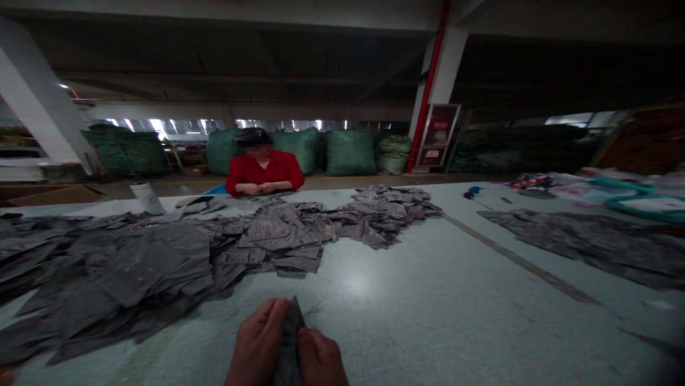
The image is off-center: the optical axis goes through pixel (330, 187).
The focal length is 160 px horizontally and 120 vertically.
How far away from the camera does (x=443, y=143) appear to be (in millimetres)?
5106

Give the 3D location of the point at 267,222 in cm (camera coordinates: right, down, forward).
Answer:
(-24.6, 17.9, 63.6)

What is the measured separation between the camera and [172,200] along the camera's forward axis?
1.055 metres

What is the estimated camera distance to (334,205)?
96.4 cm

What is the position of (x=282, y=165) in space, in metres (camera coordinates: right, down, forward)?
(-0.329, -0.206, 1.120)

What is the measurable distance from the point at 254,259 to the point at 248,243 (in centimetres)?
6.7

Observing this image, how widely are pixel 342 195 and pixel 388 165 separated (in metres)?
4.371

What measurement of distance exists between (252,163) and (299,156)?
359.4cm

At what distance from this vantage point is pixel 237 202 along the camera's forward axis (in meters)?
1.000

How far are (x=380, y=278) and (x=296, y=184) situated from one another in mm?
889

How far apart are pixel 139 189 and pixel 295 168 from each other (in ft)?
2.694

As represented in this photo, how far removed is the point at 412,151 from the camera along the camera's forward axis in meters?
4.938

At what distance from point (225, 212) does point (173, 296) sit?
553mm

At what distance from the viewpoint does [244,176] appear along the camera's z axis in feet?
3.612

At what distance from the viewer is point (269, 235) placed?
1.863 feet

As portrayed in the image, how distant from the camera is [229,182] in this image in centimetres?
106.2

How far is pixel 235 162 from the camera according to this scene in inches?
43.89

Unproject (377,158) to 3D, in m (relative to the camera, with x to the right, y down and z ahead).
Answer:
(1.495, -1.236, 5.238)
